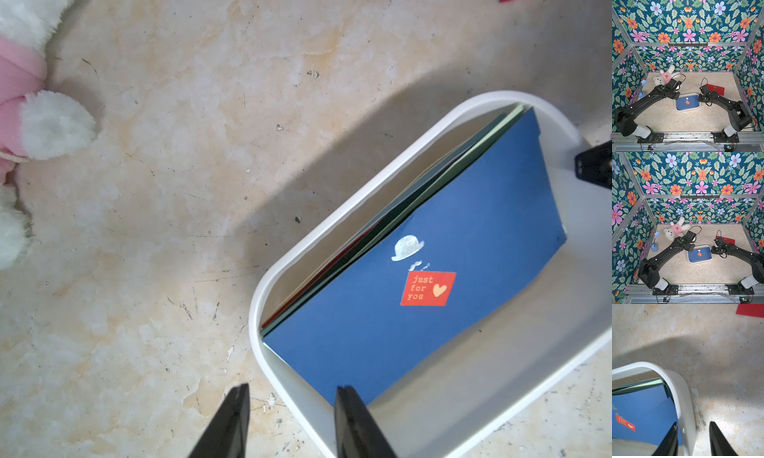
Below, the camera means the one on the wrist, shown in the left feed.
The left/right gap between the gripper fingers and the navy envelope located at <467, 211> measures 11.7 centimetres right.
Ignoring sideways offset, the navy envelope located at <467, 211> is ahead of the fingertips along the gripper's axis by 11.4 centimetres.
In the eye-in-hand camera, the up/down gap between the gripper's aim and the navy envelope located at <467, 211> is 2.2 centimetres up.
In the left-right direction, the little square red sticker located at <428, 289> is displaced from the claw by 9.7 centimetres right.
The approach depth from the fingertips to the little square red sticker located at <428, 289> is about 10.4 centimetres.
